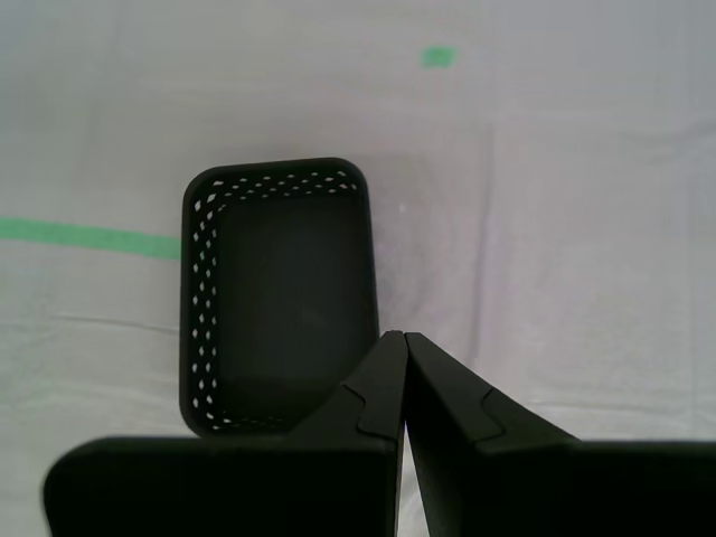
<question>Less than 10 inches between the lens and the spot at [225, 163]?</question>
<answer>no</answer>
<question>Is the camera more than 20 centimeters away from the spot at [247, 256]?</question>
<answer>yes</answer>
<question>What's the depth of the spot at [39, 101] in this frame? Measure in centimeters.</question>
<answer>40.3 centimeters</answer>
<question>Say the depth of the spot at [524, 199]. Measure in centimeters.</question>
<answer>36.5 centimeters</answer>
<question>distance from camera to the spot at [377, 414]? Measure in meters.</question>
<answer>0.064 meters</answer>
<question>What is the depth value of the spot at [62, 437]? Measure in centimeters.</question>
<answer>34.4 centimeters</answer>
